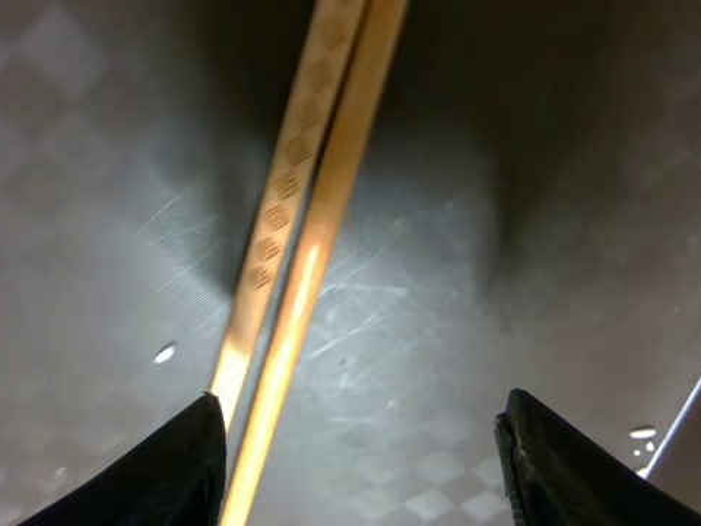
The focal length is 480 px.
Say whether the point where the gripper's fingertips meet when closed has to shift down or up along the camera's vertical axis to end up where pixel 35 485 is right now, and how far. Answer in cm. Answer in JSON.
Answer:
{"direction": "down", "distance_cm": 3.3}

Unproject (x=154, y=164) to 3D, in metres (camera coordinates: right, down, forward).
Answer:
(-0.040, -0.020, 0.097)

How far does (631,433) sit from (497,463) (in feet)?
0.13

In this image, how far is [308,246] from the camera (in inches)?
4.12

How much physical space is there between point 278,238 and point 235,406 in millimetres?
51

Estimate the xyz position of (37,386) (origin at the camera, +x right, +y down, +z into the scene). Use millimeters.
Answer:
(-82, 32, 124)

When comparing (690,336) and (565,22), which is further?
(690,336)

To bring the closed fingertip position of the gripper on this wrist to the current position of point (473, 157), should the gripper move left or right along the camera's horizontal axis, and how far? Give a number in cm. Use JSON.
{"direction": "right", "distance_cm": 2.5}

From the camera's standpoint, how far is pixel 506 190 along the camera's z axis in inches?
4.04

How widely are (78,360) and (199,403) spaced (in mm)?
49

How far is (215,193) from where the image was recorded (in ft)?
0.33

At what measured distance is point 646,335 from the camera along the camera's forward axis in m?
0.12

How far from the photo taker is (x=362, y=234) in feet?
0.35

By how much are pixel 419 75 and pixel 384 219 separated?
31 mm

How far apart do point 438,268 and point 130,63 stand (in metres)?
0.08

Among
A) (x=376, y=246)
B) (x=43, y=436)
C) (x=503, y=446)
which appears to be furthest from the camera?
(x=43, y=436)

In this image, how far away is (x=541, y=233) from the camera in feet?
0.35

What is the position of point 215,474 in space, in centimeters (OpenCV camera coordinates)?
(-2.6, 4.1, 9.2)

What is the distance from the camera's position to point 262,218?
10.2 centimetres

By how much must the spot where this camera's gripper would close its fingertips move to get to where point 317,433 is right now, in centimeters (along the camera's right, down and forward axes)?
(-1.0, 1.4, 4.0)

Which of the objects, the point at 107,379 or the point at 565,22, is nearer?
the point at 565,22

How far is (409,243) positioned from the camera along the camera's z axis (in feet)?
0.35

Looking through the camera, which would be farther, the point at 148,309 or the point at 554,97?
the point at 148,309

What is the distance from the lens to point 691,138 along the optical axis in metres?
0.10

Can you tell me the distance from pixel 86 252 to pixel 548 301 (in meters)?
0.11

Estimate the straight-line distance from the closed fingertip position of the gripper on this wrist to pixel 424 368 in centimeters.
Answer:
3.6

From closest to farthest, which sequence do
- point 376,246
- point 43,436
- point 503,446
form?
point 503,446, point 376,246, point 43,436
